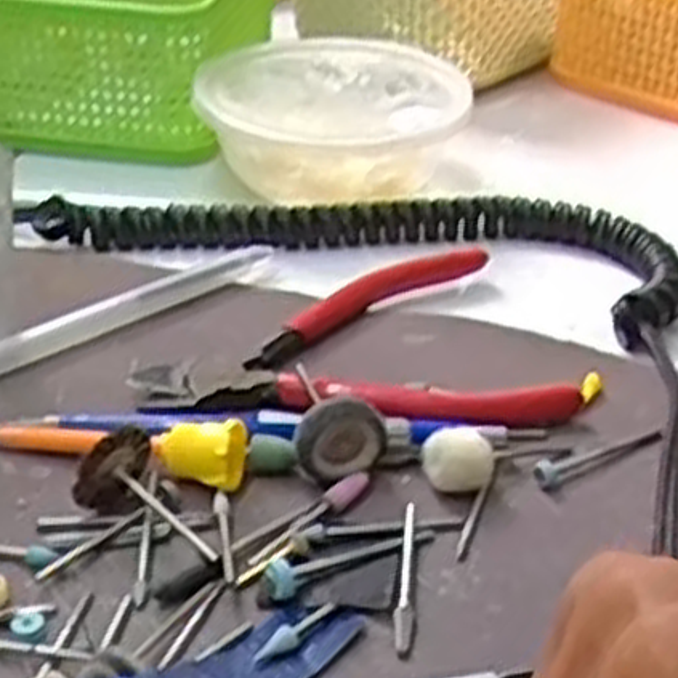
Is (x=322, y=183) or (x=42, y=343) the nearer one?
(x=42, y=343)

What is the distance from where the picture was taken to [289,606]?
0.290 m

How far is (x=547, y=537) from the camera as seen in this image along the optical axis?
316mm

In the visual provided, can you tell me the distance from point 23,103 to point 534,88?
0.818 feet

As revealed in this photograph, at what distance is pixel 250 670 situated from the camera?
0.889 feet

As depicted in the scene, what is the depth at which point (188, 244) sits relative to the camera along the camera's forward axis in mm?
447

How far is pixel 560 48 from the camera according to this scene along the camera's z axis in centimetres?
58.4

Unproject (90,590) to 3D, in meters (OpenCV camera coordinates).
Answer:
(-0.059, 0.060, 0.295)

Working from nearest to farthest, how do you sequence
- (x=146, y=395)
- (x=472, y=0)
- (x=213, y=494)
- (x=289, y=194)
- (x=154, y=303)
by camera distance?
(x=213, y=494)
(x=146, y=395)
(x=154, y=303)
(x=289, y=194)
(x=472, y=0)

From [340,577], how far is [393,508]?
0.033 meters

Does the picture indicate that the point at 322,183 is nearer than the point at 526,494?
No

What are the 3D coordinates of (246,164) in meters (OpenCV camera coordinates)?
(-0.034, -0.065, 0.461)

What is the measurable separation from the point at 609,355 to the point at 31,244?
8.02 inches

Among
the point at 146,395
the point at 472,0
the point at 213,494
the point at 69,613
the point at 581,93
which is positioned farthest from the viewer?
the point at 581,93

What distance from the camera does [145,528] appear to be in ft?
1.013

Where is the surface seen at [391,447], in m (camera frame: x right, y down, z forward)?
(0.015, 0.030, 0.341)

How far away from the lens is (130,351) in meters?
0.384

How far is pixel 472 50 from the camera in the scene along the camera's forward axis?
0.551 meters

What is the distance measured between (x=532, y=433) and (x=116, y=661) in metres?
0.140

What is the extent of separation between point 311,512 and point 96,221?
0.168 m

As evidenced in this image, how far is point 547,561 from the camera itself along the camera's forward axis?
1.010 ft

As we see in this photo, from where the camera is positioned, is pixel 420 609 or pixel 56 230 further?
pixel 56 230

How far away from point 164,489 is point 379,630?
6.9 cm
